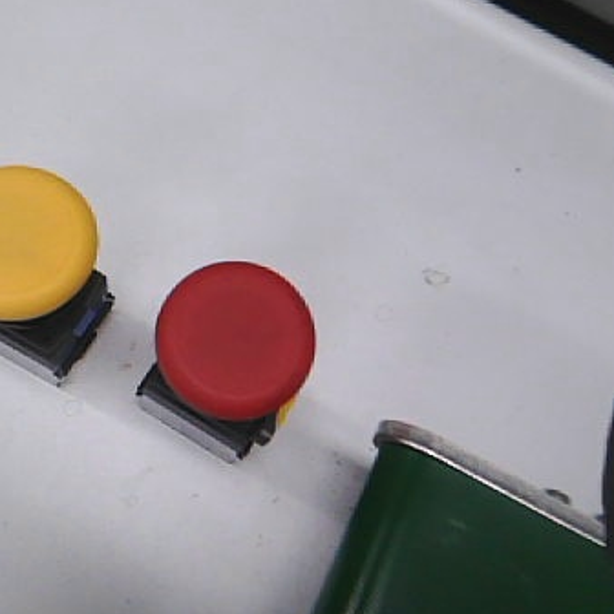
Relative to where the yellow button at (11,231) is in the frame, is the red button at (236,328) up or down?
down

Is it left or right that the yellow button at (11,231) needs to move in order to be horizontally centred in the image?
right

Is the red button at (236,328) too wide to fit in a gripper that opens to 20 mm?
yes

Where is the red button at (236,328) relative to the yellow button at (11,231) in the image, left or right?
right

